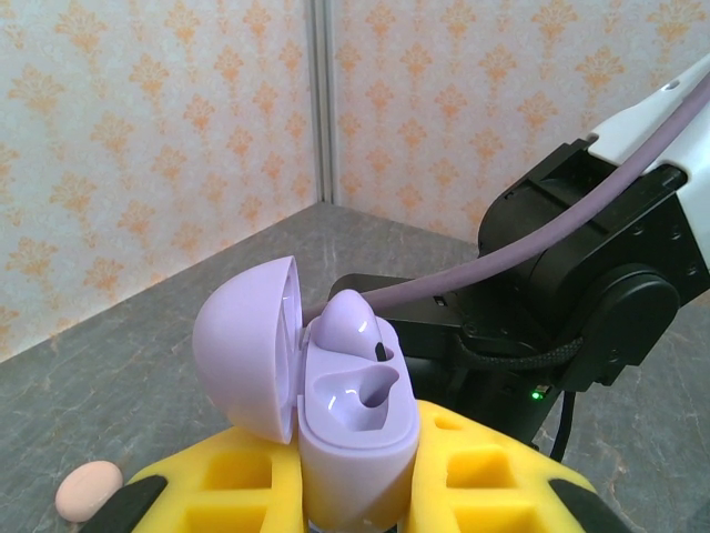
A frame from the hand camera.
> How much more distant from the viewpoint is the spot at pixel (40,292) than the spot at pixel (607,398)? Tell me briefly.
I'd say 0.106 m.
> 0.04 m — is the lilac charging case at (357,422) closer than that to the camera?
No.
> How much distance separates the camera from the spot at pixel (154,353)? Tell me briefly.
0.531 m, roughly.
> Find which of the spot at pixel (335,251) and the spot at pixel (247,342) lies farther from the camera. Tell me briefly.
That's the spot at pixel (335,251).
